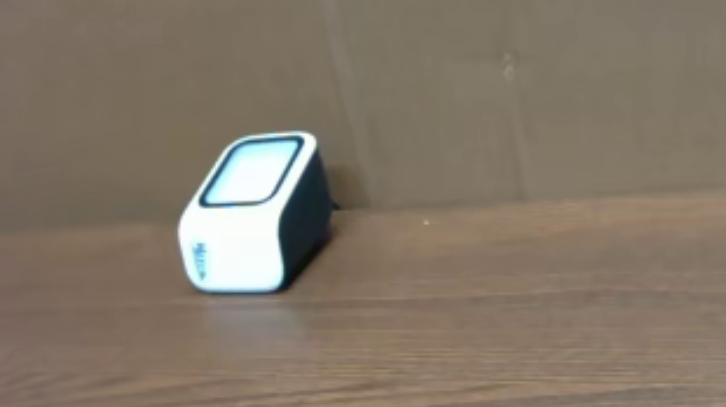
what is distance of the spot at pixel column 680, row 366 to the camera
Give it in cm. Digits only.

38.9

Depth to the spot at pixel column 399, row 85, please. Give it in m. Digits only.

0.651

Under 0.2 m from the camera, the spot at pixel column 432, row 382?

No

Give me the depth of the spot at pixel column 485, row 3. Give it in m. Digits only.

0.592

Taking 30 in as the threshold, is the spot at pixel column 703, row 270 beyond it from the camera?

No

